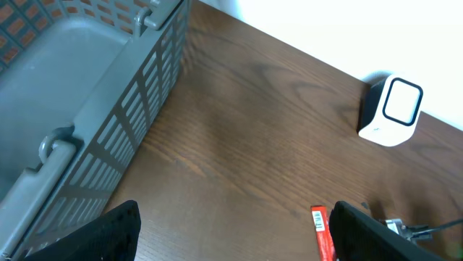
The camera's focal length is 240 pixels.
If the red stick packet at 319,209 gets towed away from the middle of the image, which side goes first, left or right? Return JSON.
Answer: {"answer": "right"}
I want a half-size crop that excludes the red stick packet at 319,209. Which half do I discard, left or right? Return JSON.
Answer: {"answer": "right"}
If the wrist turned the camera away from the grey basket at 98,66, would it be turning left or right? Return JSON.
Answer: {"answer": "right"}
